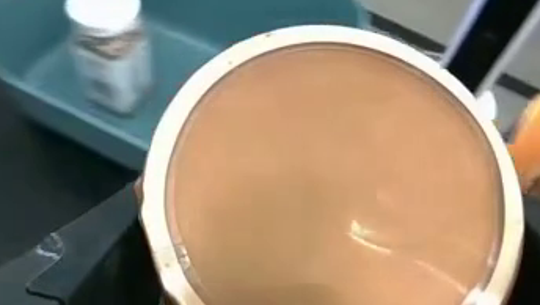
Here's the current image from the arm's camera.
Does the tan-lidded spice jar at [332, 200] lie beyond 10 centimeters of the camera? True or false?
False
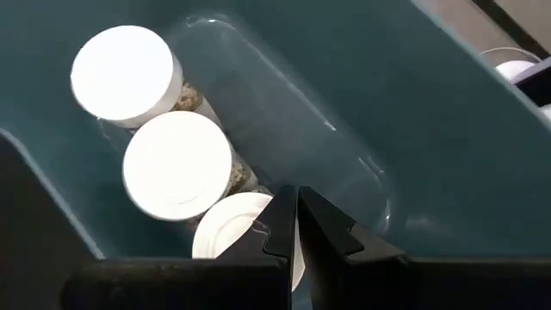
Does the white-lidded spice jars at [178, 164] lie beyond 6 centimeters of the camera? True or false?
True
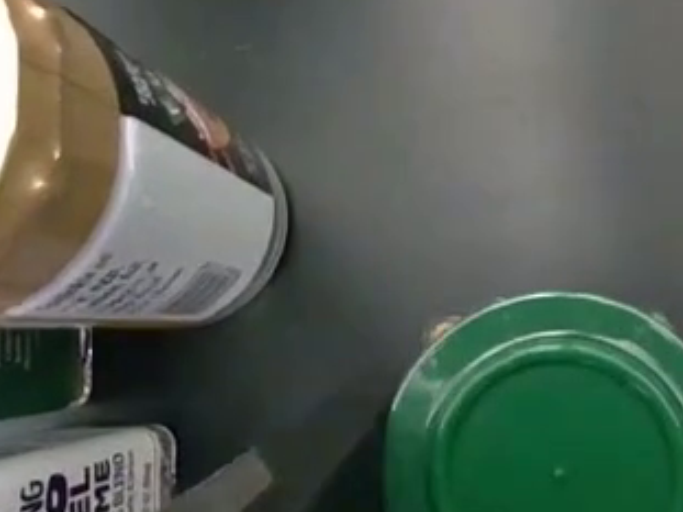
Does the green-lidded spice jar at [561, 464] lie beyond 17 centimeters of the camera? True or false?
False
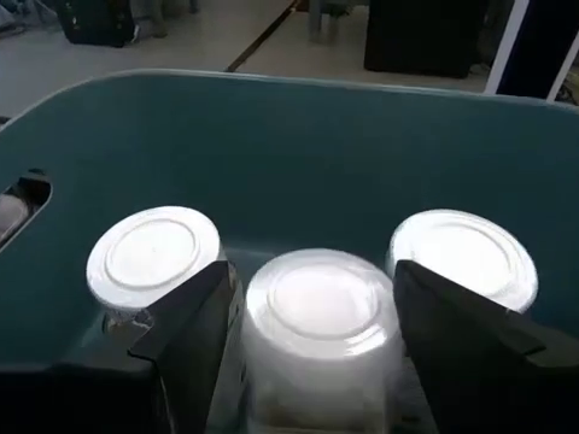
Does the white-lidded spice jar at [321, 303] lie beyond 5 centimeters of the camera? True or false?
True
